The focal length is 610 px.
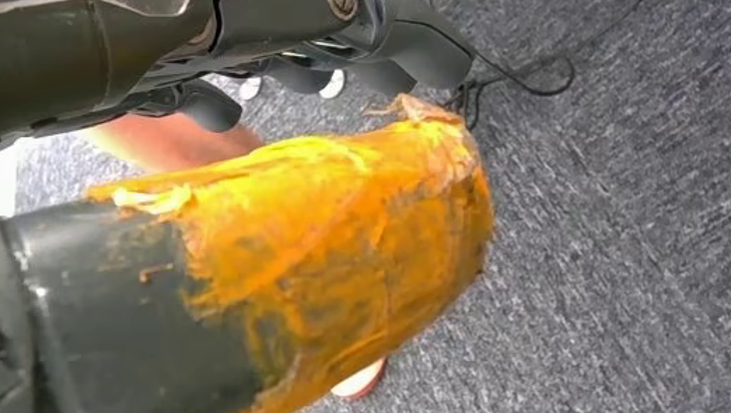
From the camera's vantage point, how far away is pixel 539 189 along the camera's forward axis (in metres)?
0.592

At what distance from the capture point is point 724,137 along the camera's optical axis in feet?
1.688

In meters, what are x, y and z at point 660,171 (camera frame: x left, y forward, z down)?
(-0.246, 0.534, -0.028)

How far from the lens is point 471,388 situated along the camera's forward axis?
1.865ft

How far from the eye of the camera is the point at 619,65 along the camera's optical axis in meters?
0.587

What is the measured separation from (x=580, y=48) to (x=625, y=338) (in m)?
0.283

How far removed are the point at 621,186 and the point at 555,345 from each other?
14.9cm

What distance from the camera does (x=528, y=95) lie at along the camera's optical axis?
63.3 centimetres

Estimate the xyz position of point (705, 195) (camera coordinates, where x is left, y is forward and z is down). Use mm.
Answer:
(-269, 508, -8)

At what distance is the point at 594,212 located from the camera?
21.81 inches

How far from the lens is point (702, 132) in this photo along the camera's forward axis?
526 mm

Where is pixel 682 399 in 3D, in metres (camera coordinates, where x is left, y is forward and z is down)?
(-0.238, 0.466, 0.147)

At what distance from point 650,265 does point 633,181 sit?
76mm

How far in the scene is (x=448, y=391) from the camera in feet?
1.906

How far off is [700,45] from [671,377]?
0.282 meters

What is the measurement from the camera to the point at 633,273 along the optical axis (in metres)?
0.518
